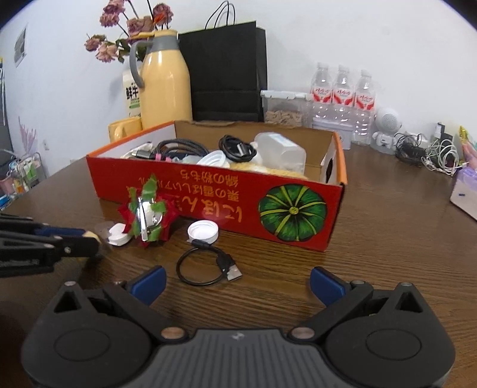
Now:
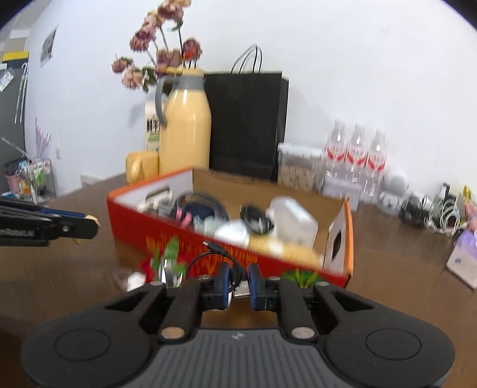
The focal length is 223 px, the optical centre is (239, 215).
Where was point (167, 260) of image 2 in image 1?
[145, 200]
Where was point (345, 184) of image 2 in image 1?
[334, 124]
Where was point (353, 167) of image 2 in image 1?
[341, 108]
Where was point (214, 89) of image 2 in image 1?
[189, 47]
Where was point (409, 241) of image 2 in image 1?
[408, 177]
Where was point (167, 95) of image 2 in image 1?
[142, 60]
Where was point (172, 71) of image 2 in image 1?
[144, 35]
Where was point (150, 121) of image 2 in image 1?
[129, 89]
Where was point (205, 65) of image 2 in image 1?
[179, 28]
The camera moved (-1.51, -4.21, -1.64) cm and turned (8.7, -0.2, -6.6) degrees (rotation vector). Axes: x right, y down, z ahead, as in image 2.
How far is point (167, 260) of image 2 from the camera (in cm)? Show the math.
Same point in image 1: (145, 200)
Lens distortion: too large to triangulate
Depth ≈ 21.9 cm
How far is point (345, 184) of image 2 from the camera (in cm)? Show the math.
Same point in image 1: (334, 124)
Lens distortion: too large to triangulate
Depth ≈ 51.4 cm
